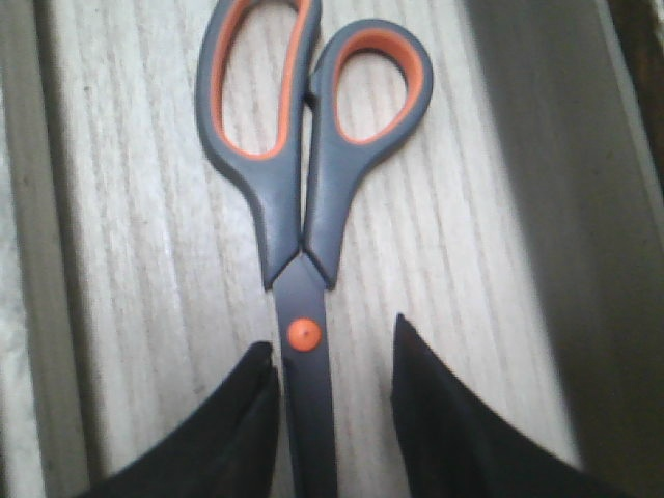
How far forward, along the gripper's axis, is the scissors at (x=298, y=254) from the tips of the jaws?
Approximately 0.05 m.
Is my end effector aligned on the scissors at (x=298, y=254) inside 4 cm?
Yes.
